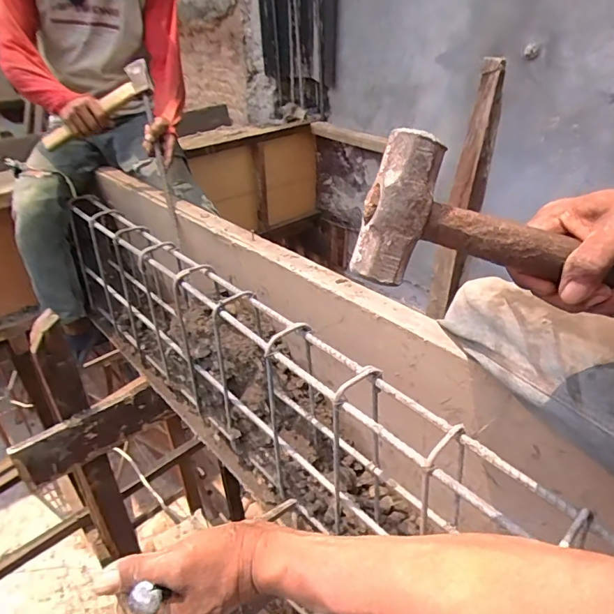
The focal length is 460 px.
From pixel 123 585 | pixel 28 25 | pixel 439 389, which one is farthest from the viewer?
pixel 28 25

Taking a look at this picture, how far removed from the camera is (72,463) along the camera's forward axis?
1070 millimetres

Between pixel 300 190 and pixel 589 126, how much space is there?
1.021 metres

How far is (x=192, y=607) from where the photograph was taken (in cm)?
31.1

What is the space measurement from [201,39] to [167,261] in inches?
64.42

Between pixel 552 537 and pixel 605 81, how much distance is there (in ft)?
3.308

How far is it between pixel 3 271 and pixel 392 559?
1361mm

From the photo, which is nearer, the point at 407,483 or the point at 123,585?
the point at 123,585

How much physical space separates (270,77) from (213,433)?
1.569 m

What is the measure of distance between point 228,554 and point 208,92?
2.334 meters

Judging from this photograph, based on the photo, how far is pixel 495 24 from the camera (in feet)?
3.936

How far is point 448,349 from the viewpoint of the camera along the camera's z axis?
60.7cm

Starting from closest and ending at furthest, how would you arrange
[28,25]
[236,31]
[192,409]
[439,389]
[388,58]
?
[439,389] → [192,409] → [28,25] → [388,58] → [236,31]

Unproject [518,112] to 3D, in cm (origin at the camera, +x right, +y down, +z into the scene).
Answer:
(53.1, -48.7, 114.3)

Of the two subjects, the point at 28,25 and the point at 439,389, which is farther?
the point at 28,25

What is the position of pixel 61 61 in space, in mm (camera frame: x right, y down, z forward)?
(-637, -637, 1180)

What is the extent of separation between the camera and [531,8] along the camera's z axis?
107.6 centimetres

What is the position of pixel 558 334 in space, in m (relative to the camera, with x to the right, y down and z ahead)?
(0.262, 0.029, 0.475)

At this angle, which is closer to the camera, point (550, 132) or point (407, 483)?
point (407, 483)

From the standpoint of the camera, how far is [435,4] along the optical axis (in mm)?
1248

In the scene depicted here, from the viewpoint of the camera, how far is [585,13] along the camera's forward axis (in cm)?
100.6

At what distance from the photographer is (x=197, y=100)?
2302 mm

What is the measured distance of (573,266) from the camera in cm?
31.0
